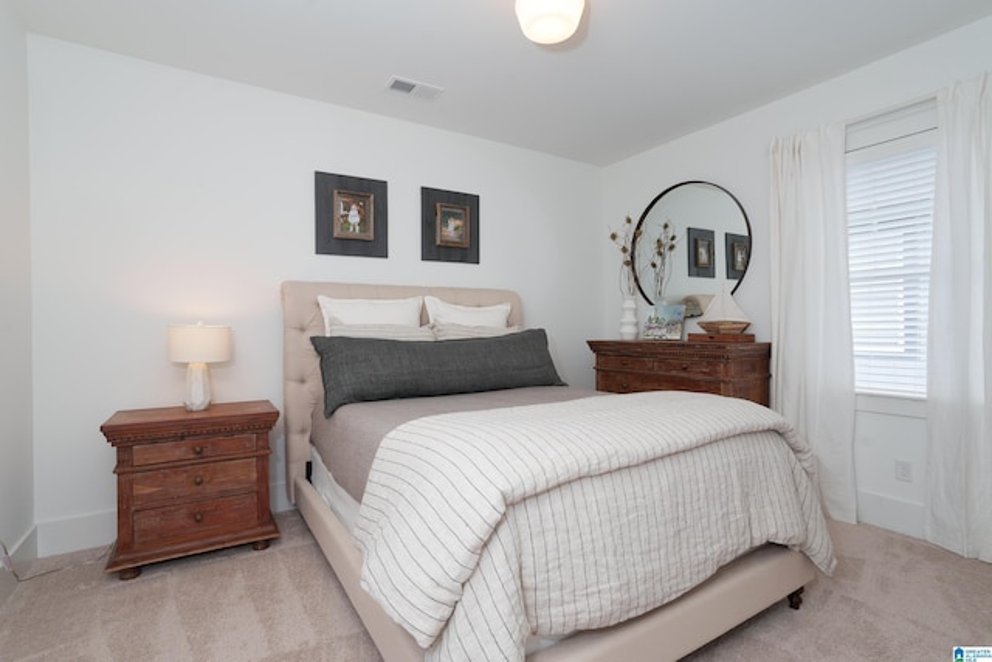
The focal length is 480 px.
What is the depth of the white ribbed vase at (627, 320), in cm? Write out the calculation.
Edge pixels: (629, 294), (629, 339)
Real span: about 34.9 cm
Span in the image = 339 - 294 = 45 px
Distance = focal length * real span / span in the image = 480 * 34.9 / 45 = 372.3 cm
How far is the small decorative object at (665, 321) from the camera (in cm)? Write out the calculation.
Edge pixels: (644, 322), (684, 322)
Real span: about 29.2 cm
Span in the image = 684 - 644 = 40 px
Distance = focal length * real span / span in the image = 480 * 29.2 / 40 = 350.4 cm
